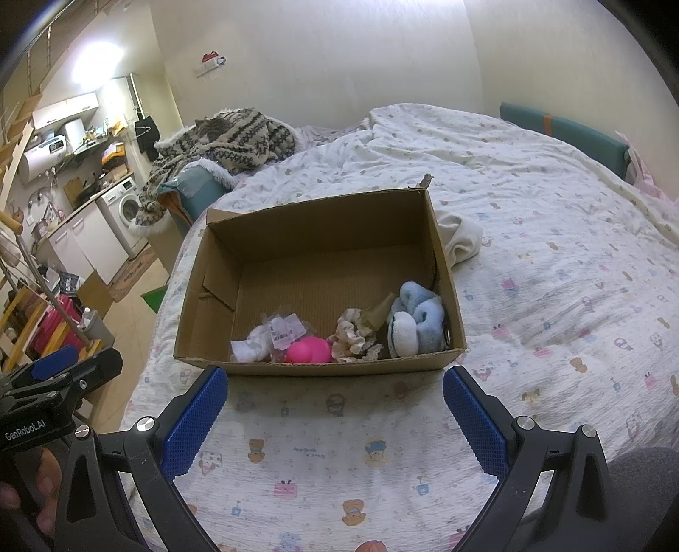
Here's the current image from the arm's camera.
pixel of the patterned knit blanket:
(229, 132)
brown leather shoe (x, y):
Not visible.
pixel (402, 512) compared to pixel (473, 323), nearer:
Pixel (402, 512).
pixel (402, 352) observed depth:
8.7in.
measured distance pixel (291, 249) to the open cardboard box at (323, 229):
2.4in.
